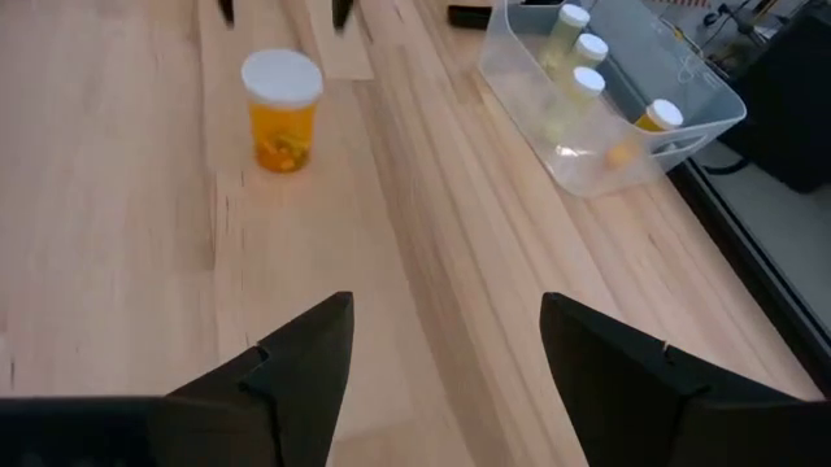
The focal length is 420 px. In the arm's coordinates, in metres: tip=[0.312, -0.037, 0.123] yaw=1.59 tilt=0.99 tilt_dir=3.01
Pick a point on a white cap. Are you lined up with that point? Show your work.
White cap: at (281, 75)
Going straight down, the gripper lands at: (376, 418)
Offset right in the image ≈ -0.075 m
Offset up in the image ≈ 0.166 m
Image right, in the arm's axes = (cos(yaw), sin(yaw)) = (cos(1.59), sin(1.59)) = (-0.019, 1.000)
Image up, in the arm's axes = (-sin(yaw), cos(yaw)) = (-1.000, -0.019)
Move = offset right * image right + offset up * image up = -0.075 * (-0.019, 1.000) + 0.166 * (-1.000, -0.019) = (-0.165, -0.078) m
Goal = tip + move = (0.312, -0.037) + (-0.165, -0.078) = (0.147, -0.115) m
Distance to move = sqrt((-0.165)^2 + (-0.078)^2) = 0.183 m
Lined up (within 0.02 m)? 0.183 >= 0.02, so no
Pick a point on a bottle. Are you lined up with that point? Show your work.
Bottle: at (584, 86)
Going straight down, the gripper lands at: (376, 418)
Offset right in the image ≈ 0.136 m
Offset up in the image ≈ 0.227 m
Image right, in the arm's axes = (cos(yaw), sin(yaw)) = (cos(1.59), sin(1.59)) = (-0.019, 1.000)
Image up, in the arm's axes = (-sin(yaw), cos(yaw)) = (-1.000, -0.019)
Move = offset right * image right + offset up * image up = 0.136 * (-0.019, 1.000) + 0.227 * (-1.000, -0.019) = (-0.230, 0.132) m
Goal = tip + move = (0.312, -0.037) + (-0.230, 0.132) = (0.082, 0.095) m
Distance to move = sqrt((-0.230)^2 + 0.132^2) = 0.265 m
Lined up (within 0.02 m)? 0.265 >= 0.02, so no
